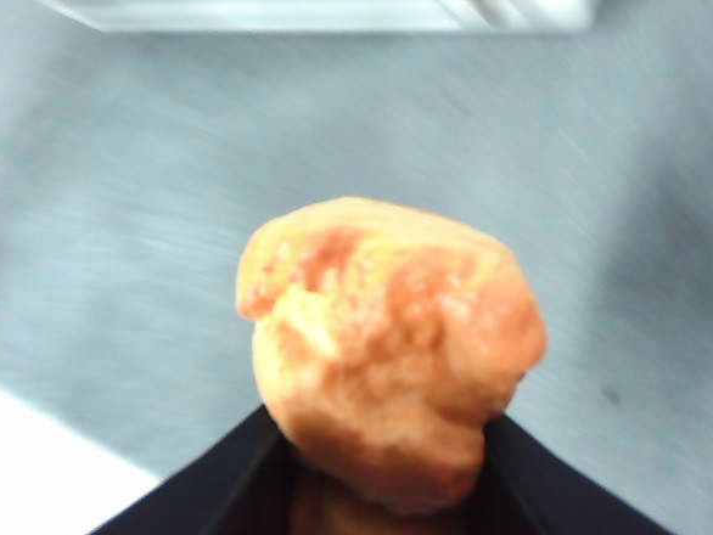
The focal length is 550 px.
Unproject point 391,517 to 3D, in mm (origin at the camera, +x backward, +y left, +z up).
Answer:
(-87, -5, -39)

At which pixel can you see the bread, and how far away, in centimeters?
(388, 341), 8.1 centimeters

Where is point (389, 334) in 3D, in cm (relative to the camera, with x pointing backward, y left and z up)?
(-8.1, -0.5, -1.0)

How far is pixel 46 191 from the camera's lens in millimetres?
459

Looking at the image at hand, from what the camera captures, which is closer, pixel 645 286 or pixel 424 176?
pixel 645 286

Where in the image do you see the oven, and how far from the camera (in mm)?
[302,3], 312 mm

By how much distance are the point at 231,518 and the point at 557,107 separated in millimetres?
259

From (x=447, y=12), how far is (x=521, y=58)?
0.158 ft

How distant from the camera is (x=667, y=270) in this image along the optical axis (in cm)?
23.9

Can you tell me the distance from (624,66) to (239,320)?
25.4 centimetres

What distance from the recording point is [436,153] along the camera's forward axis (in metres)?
0.302

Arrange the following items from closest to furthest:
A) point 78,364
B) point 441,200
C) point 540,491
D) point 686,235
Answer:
1. point 540,491
2. point 686,235
3. point 441,200
4. point 78,364

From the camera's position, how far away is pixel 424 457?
0.079 m

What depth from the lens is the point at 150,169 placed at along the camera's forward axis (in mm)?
407

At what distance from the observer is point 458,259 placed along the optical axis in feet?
0.283

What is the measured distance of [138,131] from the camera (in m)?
0.421

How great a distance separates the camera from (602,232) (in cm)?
25.4

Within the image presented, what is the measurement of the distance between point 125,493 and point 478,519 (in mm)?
326
